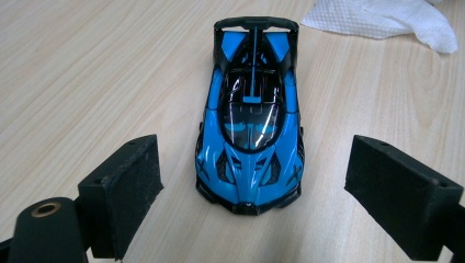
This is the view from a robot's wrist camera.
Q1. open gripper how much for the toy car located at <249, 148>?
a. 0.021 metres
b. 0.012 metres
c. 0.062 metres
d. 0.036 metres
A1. c

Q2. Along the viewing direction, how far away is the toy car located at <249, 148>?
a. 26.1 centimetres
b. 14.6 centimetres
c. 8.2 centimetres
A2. b

